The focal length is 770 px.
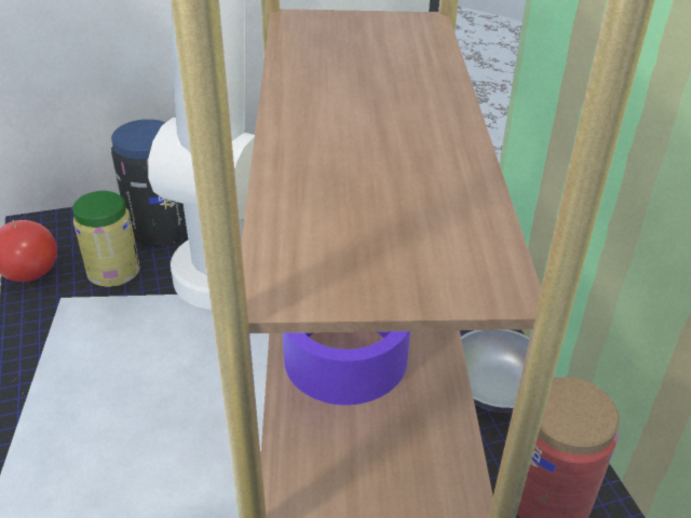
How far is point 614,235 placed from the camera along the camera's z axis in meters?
1.002

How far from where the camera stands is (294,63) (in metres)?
0.601

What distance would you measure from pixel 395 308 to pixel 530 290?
0.238 feet

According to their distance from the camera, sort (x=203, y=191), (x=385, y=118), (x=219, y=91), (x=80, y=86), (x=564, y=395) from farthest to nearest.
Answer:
(x=80, y=86), (x=564, y=395), (x=385, y=118), (x=203, y=191), (x=219, y=91)

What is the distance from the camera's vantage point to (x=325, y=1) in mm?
1024

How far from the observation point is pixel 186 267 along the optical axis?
3.126ft

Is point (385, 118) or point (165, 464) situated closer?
point (385, 118)

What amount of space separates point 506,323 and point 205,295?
59.8cm

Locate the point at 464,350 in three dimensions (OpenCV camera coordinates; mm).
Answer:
(136, 104, 873)

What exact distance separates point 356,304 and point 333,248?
1.84 inches

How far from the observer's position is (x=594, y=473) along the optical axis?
0.657m

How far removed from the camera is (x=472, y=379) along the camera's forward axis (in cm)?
85.7

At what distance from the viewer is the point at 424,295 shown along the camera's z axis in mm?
393

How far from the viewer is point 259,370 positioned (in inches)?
34.21

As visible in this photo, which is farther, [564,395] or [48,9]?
[48,9]

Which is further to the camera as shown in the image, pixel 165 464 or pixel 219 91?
pixel 165 464

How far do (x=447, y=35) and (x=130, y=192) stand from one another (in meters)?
0.501

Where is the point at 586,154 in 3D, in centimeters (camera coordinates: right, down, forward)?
(9.9, -4.3, 31.3)

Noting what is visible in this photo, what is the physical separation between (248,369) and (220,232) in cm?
8.9

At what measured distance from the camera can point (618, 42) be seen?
0.281m

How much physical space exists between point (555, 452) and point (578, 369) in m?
0.539

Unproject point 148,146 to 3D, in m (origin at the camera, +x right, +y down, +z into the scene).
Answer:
(-0.239, -0.137, 0.952)

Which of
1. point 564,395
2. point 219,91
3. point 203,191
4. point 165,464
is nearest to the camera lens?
point 219,91
